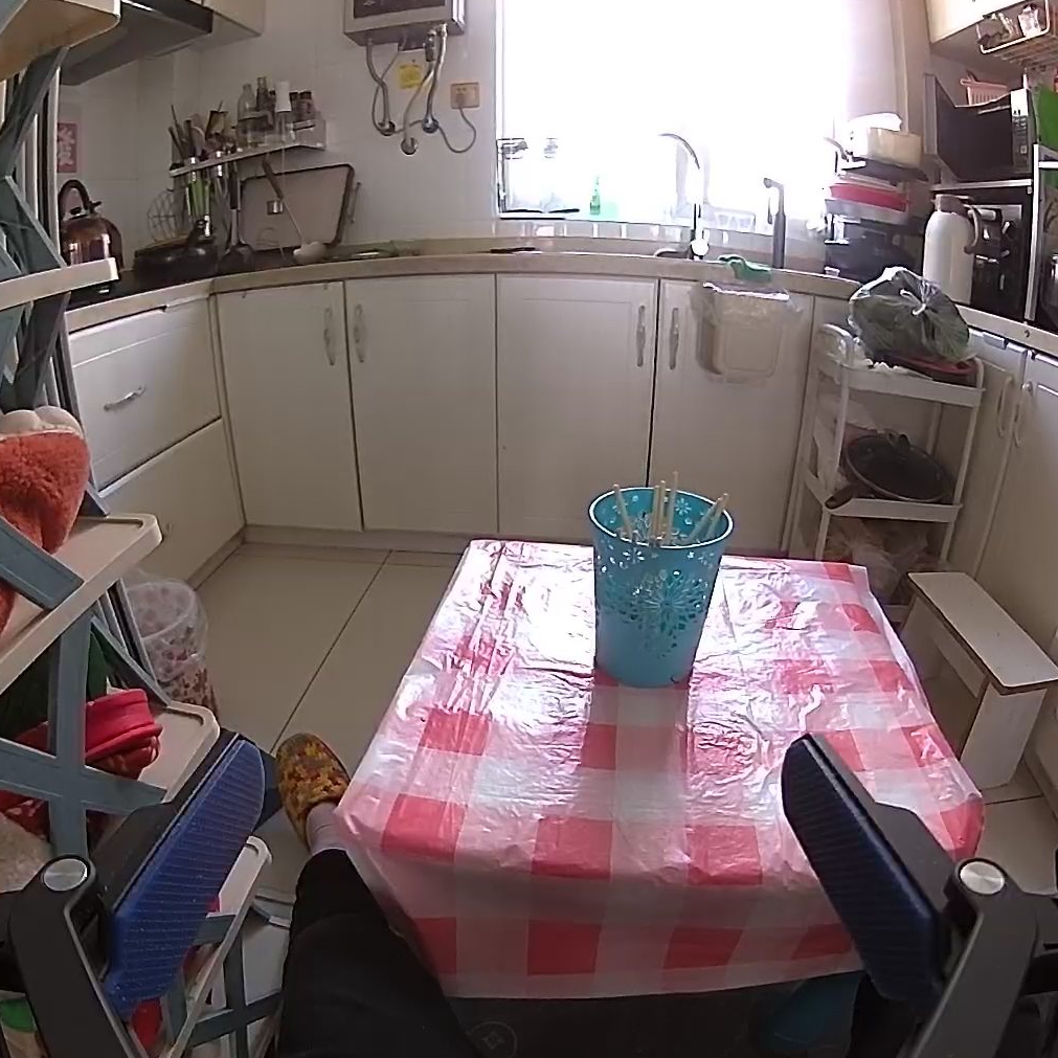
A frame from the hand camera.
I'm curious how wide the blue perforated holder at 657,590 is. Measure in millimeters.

110 millimeters.

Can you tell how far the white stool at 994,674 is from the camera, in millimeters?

832 millimeters.

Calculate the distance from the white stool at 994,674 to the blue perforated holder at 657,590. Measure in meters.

0.740 meters.

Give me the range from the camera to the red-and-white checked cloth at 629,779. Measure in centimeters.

49.5 centimeters.

